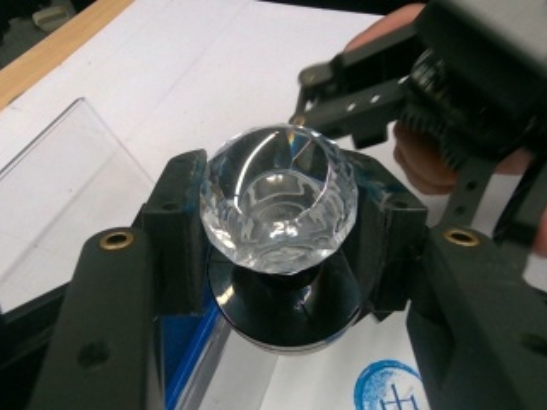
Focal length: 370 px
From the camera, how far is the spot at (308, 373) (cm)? about 21 centimetres
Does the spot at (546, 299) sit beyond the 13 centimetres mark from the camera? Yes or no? no
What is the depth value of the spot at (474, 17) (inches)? about 4 inches
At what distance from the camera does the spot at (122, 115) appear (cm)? about 35 centimetres
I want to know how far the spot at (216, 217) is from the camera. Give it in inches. about 4 inches
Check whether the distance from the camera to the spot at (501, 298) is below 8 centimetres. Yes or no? yes
